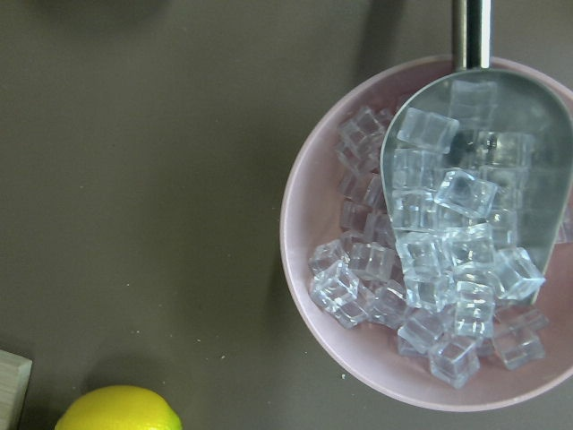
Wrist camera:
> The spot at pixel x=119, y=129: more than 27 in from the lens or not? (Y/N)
N
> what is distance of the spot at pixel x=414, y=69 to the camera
about 0.238 m
